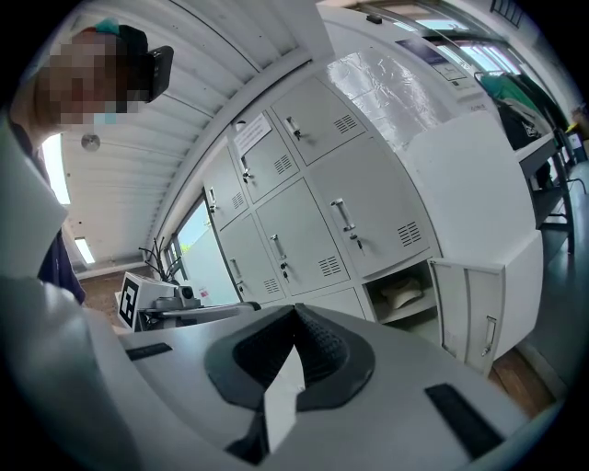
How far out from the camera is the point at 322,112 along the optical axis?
1.449 ft

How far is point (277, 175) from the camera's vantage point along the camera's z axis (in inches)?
21.63

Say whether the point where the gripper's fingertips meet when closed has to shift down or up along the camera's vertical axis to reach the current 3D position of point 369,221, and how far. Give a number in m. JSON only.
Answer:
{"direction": "up", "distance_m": 0.102}

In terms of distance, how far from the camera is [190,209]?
214.3cm

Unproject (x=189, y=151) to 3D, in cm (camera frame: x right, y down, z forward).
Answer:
(-146.0, -116.3, 144.1)

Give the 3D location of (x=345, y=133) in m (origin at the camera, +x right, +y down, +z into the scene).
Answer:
(0.177, -0.371, 0.420)

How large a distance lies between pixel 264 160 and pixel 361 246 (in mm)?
529

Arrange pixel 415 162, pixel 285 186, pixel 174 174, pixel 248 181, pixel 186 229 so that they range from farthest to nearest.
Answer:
1. pixel 186 229
2. pixel 174 174
3. pixel 248 181
4. pixel 285 186
5. pixel 415 162

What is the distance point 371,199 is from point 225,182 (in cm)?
71.0

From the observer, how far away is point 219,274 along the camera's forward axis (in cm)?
185.5

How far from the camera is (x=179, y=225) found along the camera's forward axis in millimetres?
2418

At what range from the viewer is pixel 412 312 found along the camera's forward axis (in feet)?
1.354

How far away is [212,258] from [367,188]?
7.155ft

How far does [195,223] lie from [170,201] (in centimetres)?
58.3

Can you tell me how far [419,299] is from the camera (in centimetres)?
44.6

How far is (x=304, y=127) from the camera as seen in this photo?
1.572ft

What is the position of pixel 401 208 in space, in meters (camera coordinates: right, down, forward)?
(0.331, -0.089, 0.372)

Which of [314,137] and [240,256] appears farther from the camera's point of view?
[240,256]

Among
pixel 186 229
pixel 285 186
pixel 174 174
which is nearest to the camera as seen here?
pixel 285 186

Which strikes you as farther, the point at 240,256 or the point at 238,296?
the point at 238,296

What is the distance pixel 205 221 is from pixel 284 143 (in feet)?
6.676

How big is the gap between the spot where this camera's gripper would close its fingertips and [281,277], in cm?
49.9

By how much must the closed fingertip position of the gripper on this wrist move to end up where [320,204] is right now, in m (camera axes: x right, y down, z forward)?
(0.094, -0.167, 0.381)

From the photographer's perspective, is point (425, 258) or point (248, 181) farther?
point (248, 181)

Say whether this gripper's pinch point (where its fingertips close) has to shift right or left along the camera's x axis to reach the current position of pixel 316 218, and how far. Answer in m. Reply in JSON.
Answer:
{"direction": "right", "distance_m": 0.079}

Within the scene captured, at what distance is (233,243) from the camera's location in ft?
2.261

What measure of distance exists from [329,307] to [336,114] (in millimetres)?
755
